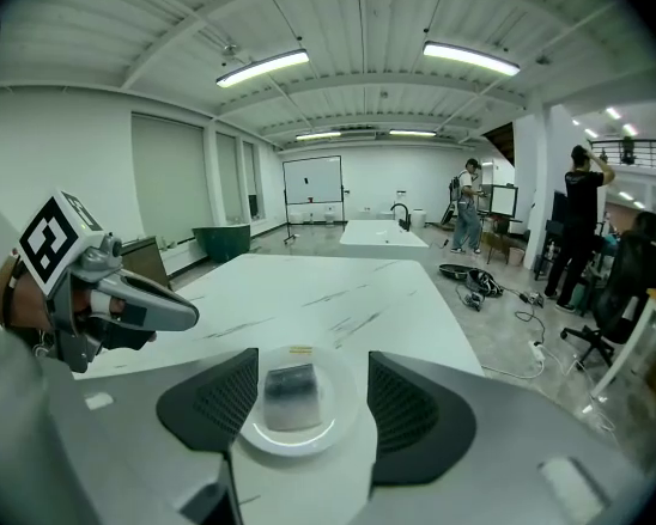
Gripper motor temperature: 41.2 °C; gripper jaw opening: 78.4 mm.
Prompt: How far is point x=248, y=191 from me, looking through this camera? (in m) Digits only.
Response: 4.43

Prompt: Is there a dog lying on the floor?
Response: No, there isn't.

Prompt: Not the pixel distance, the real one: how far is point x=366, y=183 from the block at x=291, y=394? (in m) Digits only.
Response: 5.89

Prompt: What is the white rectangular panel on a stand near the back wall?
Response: A whiteboard.

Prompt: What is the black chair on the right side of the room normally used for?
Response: It is normally used for sitting on, such as at a desk.

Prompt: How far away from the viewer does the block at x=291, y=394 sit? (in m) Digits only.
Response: 0.18

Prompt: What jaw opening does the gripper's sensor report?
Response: The sensor reports a jaw opening of 78.4 mm.

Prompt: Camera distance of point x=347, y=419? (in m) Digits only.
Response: 0.17

